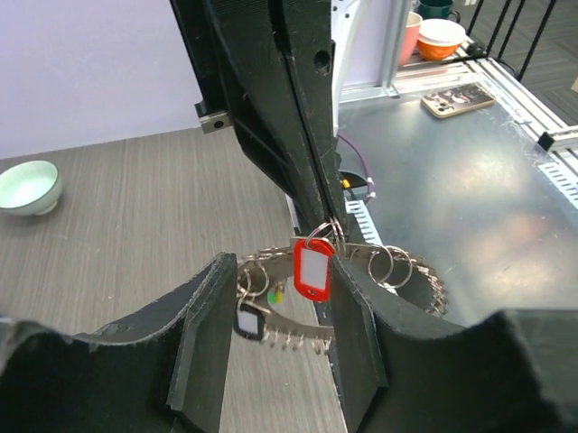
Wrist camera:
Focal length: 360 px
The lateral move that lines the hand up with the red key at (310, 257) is 13 millimeters right.
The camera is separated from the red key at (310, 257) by 173 millimeters.
